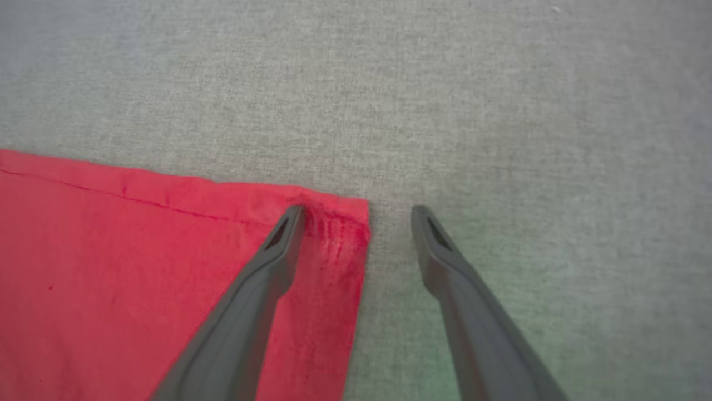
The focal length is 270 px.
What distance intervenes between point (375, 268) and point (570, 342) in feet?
0.24

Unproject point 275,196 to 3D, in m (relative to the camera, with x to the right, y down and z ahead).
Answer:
(-0.033, -0.001, 0.112)

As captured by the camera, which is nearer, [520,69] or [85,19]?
[520,69]

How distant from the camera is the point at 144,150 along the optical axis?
0.418ft

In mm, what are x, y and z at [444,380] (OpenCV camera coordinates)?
(31, 63, 92)

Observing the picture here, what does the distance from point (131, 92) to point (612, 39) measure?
0.24 meters

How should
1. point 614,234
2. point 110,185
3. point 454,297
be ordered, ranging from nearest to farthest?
point 454,297 → point 614,234 → point 110,185

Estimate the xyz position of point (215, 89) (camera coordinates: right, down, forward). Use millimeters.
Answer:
(-68, -53, 132)

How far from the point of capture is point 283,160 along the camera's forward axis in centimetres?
11.7

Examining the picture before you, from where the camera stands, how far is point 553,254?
9.7 centimetres

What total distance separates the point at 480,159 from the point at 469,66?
0.04m

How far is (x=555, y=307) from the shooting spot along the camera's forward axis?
0.09 meters

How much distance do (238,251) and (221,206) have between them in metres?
0.02

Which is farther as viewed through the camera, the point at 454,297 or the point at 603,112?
the point at 603,112

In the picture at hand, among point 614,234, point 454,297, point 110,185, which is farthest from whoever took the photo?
point 110,185

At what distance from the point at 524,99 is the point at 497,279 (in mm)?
75

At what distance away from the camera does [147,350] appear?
0.11m

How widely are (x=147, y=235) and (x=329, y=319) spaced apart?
0.288ft

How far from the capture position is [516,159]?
0.11 metres

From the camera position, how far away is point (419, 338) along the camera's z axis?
0.314 feet

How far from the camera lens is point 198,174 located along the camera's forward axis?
0.395 feet

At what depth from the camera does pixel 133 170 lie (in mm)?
124
